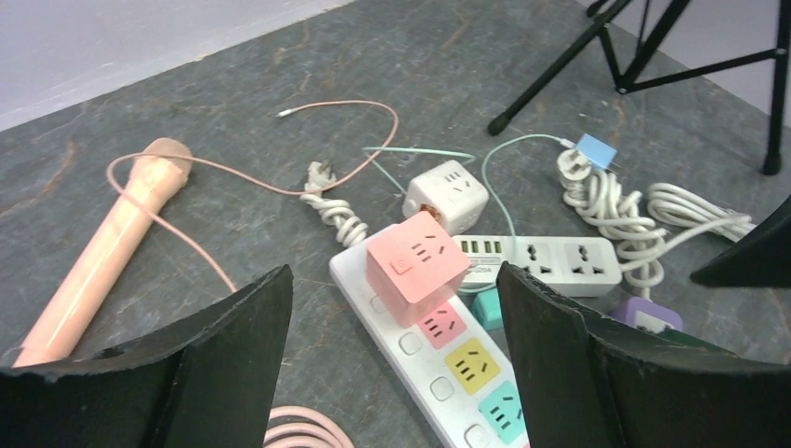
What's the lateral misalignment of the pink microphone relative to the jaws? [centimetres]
22.9 cm left.
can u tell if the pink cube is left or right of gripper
Right.
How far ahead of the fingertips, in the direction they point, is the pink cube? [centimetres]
9.0 cm.
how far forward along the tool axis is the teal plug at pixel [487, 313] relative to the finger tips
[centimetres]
7.8 cm.
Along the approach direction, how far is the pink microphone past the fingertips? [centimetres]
19.9 cm.
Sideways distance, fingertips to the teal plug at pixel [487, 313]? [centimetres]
7.4 cm right.
